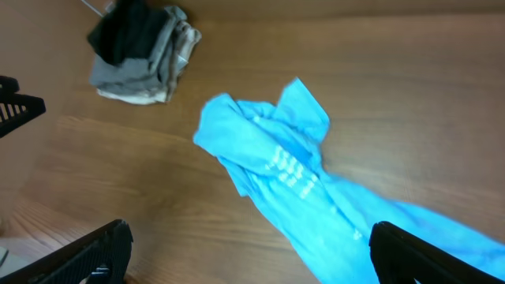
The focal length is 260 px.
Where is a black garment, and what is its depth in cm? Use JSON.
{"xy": [121, 39], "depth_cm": 66.8}
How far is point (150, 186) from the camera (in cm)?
65.7
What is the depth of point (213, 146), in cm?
59.7
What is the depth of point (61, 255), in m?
0.065
